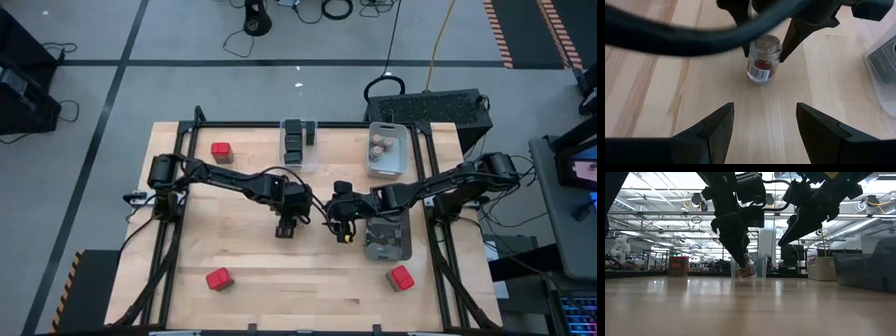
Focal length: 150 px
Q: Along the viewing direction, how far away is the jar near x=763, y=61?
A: 183 mm
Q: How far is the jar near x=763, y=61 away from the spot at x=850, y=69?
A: 165 mm
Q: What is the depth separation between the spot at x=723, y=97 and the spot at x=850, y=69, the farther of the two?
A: 39 mm
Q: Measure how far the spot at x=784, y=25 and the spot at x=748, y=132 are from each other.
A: 204 mm
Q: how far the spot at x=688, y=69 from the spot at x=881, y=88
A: 298 mm
